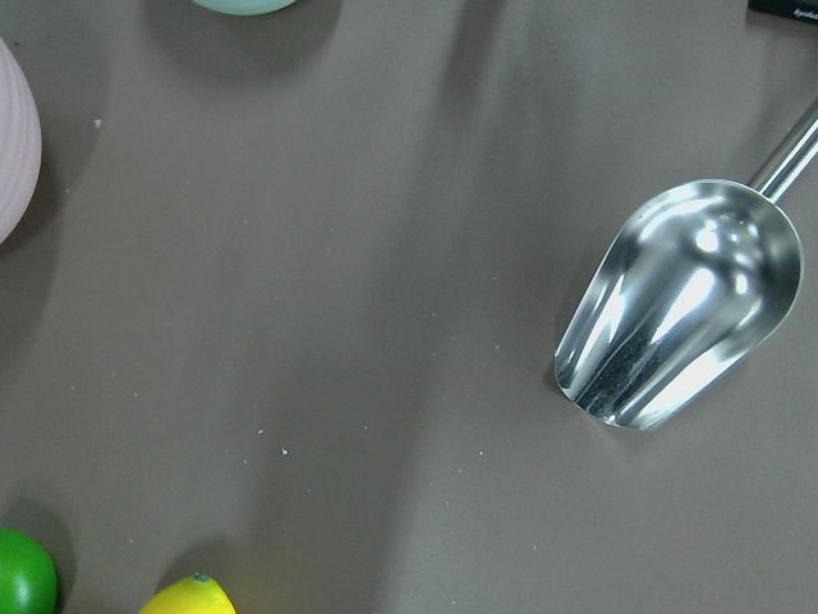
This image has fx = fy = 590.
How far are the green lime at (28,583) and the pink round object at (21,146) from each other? Approx. 24.8cm
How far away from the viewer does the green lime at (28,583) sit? Approx. 33.8cm
